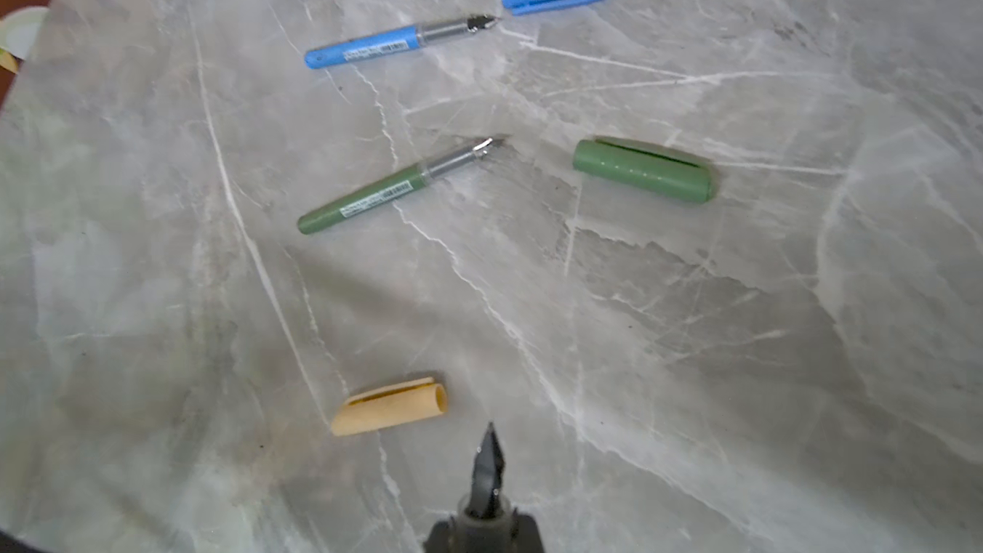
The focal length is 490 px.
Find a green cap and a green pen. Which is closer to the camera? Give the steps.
Green cap: pixel (643, 165), depth ≈ 20.6 cm
Green pen: pixel (435, 168), depth ≈ 24.8 cm
Depths: 20.6 < 24.8
Closer: green cap
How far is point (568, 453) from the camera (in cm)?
20.2
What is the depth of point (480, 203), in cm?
24.3
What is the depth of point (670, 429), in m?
0.190
